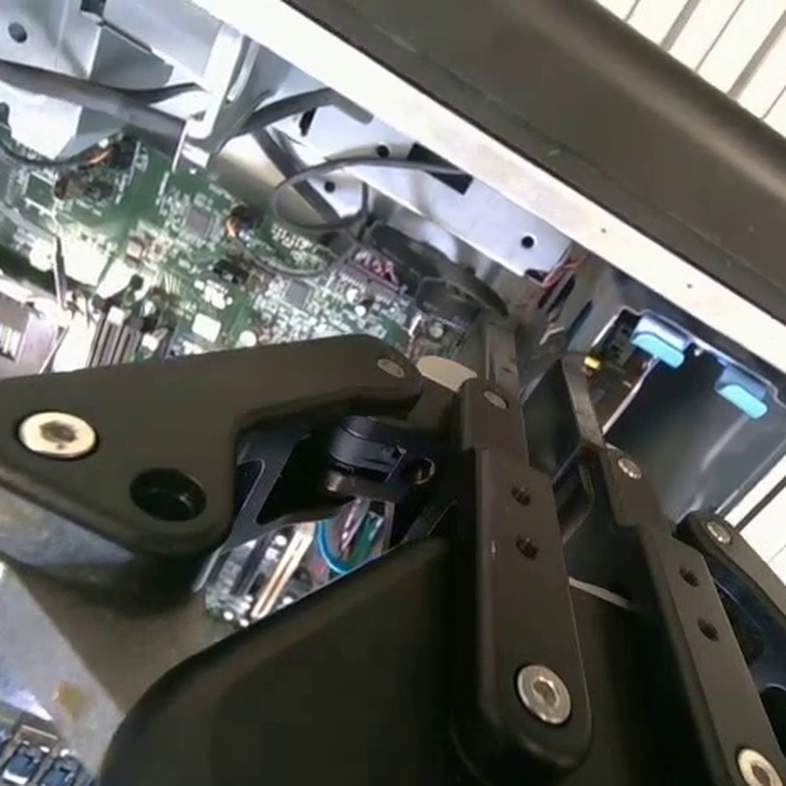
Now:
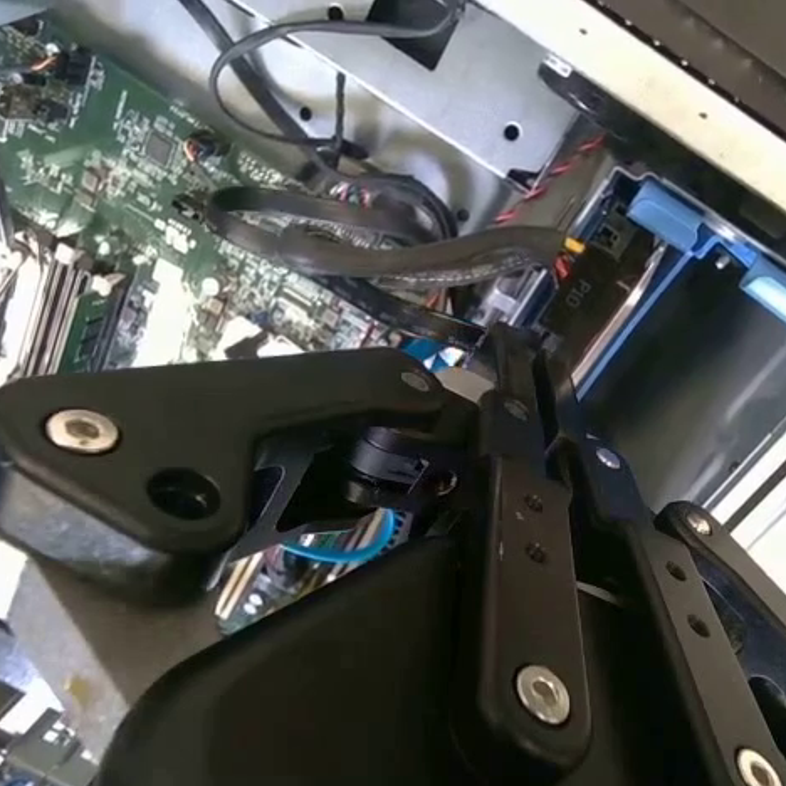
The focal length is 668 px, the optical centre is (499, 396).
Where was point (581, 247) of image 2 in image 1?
[597, 364]
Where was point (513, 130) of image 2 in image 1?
[529, 239]
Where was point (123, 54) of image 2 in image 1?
[166, 143]
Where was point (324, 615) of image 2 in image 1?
on the gripper
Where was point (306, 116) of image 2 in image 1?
[330, 189]
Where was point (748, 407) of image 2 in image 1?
[719, 459]
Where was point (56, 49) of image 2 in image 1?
[107, 142]
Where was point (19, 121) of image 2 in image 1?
[70, 200]
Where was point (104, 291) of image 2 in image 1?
[153, 346]
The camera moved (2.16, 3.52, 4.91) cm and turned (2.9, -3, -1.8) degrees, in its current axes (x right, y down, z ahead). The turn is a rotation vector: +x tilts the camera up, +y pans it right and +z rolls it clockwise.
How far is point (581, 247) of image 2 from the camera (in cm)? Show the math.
Match in image 1: (597, 364)
Lens distortion: small
With the camera's turn undone = (597, 364) rotated by (-2.9, 3, 1.8) degrees = (633, 401)
Shift in y = 401 - 247 = 154 px
Pixels from centre = 401 - 396 = 5 px
Depth = (focal length * move down - pixels from centre * move ahead) / shift = (668 * 3.52 - 5 * 4.91) / 154 = (2351.36 - 24.55) / 154 = 2326.81 / 154 = 15.1 cm
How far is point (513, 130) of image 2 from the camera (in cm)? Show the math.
Match in image 1: (529, 239)
Lens distortion: small
With the camera's turn undone = (529, 239) rotated by (-2.9, 3, 1.8) degrees = (568, 275)
Shift in y = 275 - 130 = 145 px
Pixels from centre = 275 - 396 = -121 px
Depth = (focal length * move down - pixels from centre * move ahead) / shift = (668 * 3.52 - (-121) * 4.91) / 145 = (2351.36 - (-594.11)) / 145 = 2945.47 / 145 = 20.3 cm
